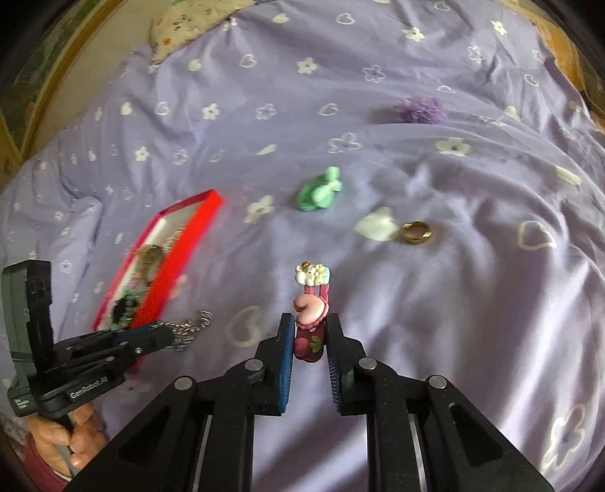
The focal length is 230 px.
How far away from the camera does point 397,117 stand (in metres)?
0.287

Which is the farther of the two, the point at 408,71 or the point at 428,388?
the point at 408,71

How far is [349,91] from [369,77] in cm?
5.7

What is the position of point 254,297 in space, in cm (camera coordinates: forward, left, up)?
(19.5, 4.5, -3.2)

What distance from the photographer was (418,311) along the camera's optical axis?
130 millimetres

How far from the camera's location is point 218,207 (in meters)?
0.333

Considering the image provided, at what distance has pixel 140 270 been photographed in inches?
13.50

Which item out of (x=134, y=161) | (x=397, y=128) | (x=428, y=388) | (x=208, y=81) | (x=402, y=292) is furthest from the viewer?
(x=134, y=161)

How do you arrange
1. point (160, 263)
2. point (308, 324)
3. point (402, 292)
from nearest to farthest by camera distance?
point (308, 324) < point (402, 292) < point (160, 263)

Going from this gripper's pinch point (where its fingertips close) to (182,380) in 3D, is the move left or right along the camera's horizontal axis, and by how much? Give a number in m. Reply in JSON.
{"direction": "left", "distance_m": 0.045}

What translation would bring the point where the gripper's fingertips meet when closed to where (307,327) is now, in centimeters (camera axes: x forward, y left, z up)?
(-1.2, 0.1, 0.2)

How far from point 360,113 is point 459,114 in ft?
0.552

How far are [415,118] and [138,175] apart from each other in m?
0.671

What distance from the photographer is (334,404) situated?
11.3 centimetres

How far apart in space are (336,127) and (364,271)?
0.268m

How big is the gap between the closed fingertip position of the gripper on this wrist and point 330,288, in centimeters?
4.9

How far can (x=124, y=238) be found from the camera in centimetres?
47.0

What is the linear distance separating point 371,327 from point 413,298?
0.108 feet

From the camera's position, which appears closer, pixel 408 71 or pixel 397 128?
pixel 397 128

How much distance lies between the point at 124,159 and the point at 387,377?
76.5 centimetres

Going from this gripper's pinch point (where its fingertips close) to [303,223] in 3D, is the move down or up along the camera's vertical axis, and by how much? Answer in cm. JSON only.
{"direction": "up", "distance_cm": 7.2}

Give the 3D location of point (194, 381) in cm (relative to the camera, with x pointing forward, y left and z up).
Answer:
(6.7, 4.0, -4.3)

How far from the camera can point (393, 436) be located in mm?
45

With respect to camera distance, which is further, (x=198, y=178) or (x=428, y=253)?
(x=198, y=178)

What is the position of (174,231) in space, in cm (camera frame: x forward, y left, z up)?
(36.6, 23.6, 5.0)

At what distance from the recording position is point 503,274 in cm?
11.4

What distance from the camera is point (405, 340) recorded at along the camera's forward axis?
4.78 inches
